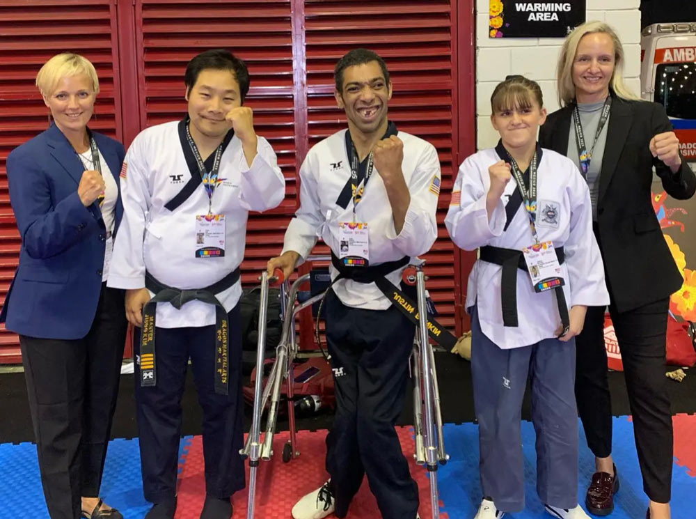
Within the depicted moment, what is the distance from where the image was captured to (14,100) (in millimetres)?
4566

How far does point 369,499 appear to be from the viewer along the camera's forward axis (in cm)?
273

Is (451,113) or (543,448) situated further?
(451,113)

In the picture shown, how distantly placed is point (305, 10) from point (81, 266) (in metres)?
3.00

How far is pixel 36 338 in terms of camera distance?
238cm

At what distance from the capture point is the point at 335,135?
2.58 meters

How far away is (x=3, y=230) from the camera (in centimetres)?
469

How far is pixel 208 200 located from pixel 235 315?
537 millimetres

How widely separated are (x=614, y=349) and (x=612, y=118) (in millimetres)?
2485

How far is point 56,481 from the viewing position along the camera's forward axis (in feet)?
7.91

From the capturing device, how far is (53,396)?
2389mm

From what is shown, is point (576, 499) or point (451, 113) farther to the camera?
point (451, 113)

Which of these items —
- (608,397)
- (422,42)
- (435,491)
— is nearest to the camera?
(435,491)

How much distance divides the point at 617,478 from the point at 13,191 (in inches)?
119

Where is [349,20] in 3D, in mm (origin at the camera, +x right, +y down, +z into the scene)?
(14, -1875, 4582)

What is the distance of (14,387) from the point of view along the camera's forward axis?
14.2ft

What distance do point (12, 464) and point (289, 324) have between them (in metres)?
1.82

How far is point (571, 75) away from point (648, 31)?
4031 mm

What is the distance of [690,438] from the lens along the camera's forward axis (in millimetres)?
3303

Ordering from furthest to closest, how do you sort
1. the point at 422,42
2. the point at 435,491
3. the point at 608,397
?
the point at 422,42 > the point at 608,397 > the point at 435,491

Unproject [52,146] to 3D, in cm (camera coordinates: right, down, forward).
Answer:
(-121, -46, 239)

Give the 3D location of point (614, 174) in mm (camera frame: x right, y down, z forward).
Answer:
(1131, -360, 2473)

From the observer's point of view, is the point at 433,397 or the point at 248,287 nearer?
the point at 433,397
